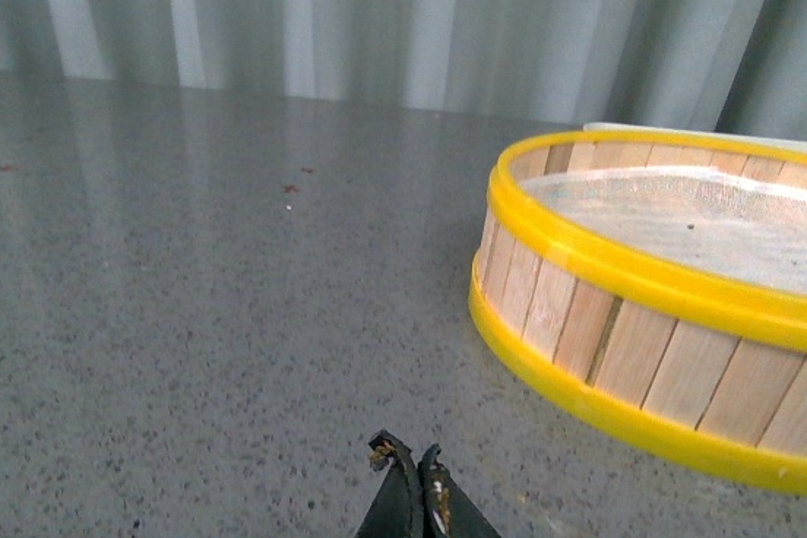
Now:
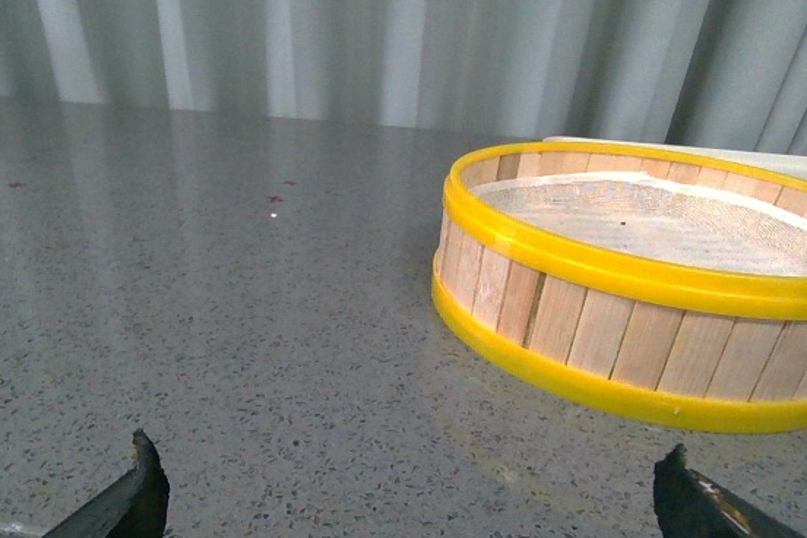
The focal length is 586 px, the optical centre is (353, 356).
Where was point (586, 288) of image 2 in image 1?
[676, 320]
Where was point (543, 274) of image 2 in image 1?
[619, 298]
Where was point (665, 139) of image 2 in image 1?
[718, 126]
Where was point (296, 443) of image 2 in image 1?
[311, 506]
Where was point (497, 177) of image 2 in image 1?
[546, 170]
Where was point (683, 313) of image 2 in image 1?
[804, 357]
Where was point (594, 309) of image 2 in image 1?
[684, 345]
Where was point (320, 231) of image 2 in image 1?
[341, 227]
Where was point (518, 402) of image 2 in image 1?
[580, 452]
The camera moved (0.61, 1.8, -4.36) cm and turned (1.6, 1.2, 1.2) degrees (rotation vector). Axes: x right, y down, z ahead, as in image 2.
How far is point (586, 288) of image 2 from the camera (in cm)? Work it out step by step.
Match in image 1: (676, 320)
Lens distortion: small
Without the rotation = (676, 320) rotated by (-1.6, -1.2, -1.2) degrees = (659, 330)
Disparity in x = 659 − 586 = 73 px
Pixels from centre = 659 − 353 = 306 px
Depth = (focal length × move right − pixels from centre × move ahead) ÷ disparity = (586 × 0.61 − 306 × (-4.36)) ÷ 73 = (357.46 − (-1334.16)) ÷ 73 = 1691.62 ÷ 73 = 23.2 cm
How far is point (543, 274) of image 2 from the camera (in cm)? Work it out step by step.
Match in image 1: (619, 298)
Lens distortion: small
Without the rotation = (619, 298) rotated by (-1.6, -1.2, -1.2) degrees = (603, 310)
Disparity in x = 603 − 543 = 60 px
Pixels from centre = 603 − 353 = 250 px
Depth = (focal length × move right − pixels from centre × move ahead) ÷ disparity = (586 × 0.61 − 250 × (-4.36)) ÷ 60 = (357.46 − (-1090)) ÷ 60 = 1447.46 ÷ 60 = 24.1 cm
